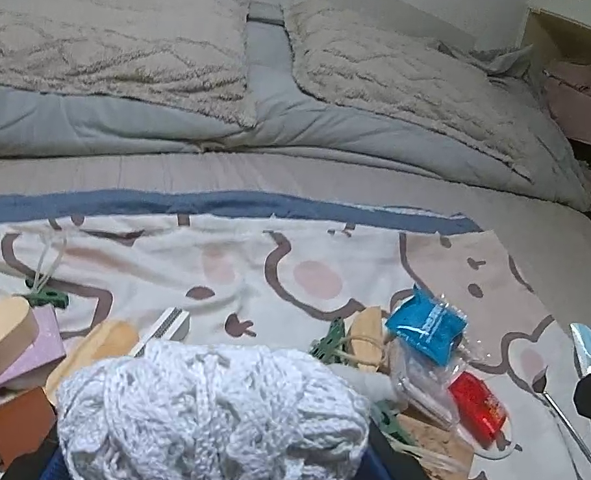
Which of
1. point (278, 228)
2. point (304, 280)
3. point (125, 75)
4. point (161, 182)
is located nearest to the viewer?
point (304, 280)

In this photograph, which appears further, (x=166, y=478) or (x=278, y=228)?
(x=278, y=228)

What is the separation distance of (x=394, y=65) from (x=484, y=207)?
1.159ft

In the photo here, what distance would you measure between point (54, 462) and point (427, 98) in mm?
909

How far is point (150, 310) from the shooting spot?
0.306 meters

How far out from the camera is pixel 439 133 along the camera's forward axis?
2.731 feet

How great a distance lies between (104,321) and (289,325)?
0.156 m

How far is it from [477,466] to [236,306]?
251mm

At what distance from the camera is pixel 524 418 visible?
0.320m

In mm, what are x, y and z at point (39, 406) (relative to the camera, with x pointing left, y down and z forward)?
(158, 101, 197)

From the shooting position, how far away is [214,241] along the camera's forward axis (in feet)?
1.246

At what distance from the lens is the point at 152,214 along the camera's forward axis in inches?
16.08

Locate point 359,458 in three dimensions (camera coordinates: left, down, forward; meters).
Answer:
(-0.018, 0.051, 0.086)

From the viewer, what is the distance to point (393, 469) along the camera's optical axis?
0.260ft

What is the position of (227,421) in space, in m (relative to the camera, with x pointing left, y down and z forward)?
(0.014, 0.039, 0.078)

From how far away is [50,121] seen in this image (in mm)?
533

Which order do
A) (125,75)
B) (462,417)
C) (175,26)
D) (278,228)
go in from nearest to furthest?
1. (462,417)
2. (278,228)
3. (125,75)
4. (175,26)

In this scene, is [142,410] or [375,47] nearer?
[142,410]

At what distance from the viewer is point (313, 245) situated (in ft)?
1.380

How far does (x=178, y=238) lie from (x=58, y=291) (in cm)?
12.4

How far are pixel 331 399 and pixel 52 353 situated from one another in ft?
0.759

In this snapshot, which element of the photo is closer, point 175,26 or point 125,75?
point 125,75

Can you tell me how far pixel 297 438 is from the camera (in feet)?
0.267
